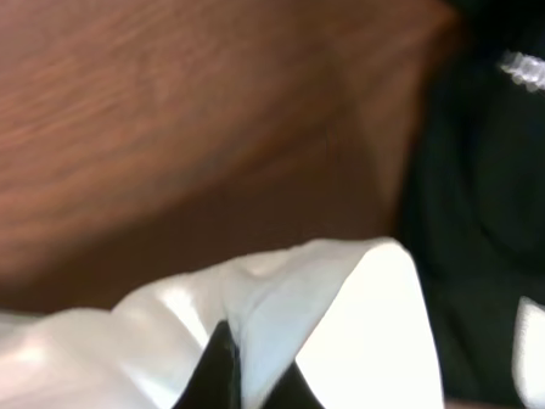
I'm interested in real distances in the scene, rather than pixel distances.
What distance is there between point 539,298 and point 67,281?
294 mm

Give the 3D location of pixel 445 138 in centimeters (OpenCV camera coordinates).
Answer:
(9.1, -3.5, 21.6)

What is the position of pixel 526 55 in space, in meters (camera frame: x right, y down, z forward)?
(0.111, -0.066, 0.181)

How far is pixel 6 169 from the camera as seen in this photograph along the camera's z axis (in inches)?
10.43

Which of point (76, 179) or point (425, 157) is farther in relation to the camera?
point (76, 179)

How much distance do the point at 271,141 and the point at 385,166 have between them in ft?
0.23

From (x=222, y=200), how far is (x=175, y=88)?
0.08 meters

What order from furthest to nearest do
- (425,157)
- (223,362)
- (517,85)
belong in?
(425,157), (517,85), (223,362)

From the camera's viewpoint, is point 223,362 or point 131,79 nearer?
point 223,362

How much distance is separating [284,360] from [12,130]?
27.8 centimetres

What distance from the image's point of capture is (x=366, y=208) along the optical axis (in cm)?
24.5

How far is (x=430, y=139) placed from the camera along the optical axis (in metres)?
0.23

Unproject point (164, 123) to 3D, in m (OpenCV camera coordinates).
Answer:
(-0.070, -0.053, 0.253)

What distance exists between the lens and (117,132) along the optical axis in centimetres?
25.6

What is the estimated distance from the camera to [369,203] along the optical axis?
245 mm

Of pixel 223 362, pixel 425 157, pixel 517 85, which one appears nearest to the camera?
pixel 223 362

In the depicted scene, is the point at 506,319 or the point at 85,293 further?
the point at 85,293

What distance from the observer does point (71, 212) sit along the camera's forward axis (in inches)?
10.34

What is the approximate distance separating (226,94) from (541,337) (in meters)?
0.23

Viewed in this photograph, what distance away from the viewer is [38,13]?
0.26m

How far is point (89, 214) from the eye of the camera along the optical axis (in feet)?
0.86

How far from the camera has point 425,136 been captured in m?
0.23

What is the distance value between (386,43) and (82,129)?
0.20 m
